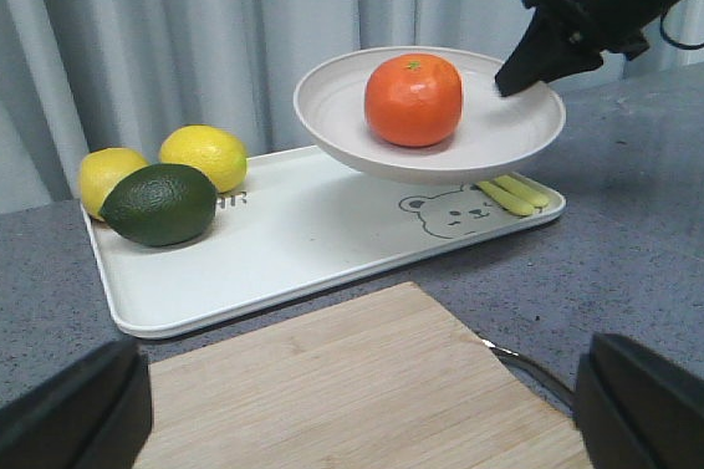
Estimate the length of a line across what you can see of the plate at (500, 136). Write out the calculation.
Physical span ≈ 19.0 cm
Edge pixels: (297, 115), (565, 115)
Span in pixels = 565 - 297 = 268 px
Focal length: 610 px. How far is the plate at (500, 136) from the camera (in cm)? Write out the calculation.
Distance = focal length · physical span / span in pixels = 610 · 19.0 / 268 = 43.2 cm
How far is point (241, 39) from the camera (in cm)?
61.3
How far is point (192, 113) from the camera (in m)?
0.649
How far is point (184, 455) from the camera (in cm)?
28.2
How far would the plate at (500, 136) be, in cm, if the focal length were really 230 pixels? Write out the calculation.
Distance = focal length · physical span / span in pixels = 230 · 19.0 / 268 = 16.3 cm
